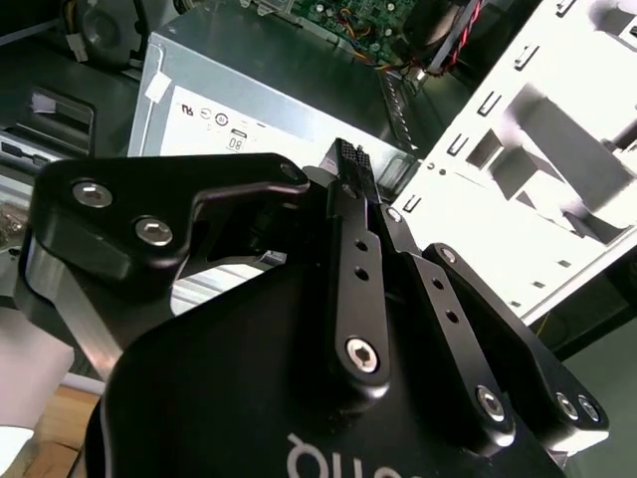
<question>is point (520, 255) behind point (57, 241) depth-wise
Reply YES or NO.</question>
<answer>YES.</answer>
<question>How far back from the lens is point (396, 16)? Round it. Tell me briefly.</question>
<answer>Its depth is about 29 cm.</answer>
<question>Between point (181, 193) and point (283, 187), which is further from where the shot was taken? Tell me briefly.</question>
<answer>Looks like point (283, 187).</answer>
<question>I need the actual distance from point (283, 187) to point (368, 258), not the on-screen one. Round it. Tell me briefly.</question>
<answer>3 cm</answer>
<question>Report the depth value at point (290, 187). Round it. Tell me briefly.</question>
<answer>Close to 11 cm.</answer>
<question>Estimate the distance between the camera and point (368, 258). Round it. Tell me briefly.</question>
<answer>I'd estimate 10 cm.</answer>
<question>what's the real distance point (290, 187) to point (57, 241)
Round it. Tell me briefly.</question>
<answer>roughly 6 cm</answer>
<question>How far is point (181, 193) away from point (396, 16)? Round it. Tell me briefly.</question>
<answer>They're about 27 cm apart.</answer>
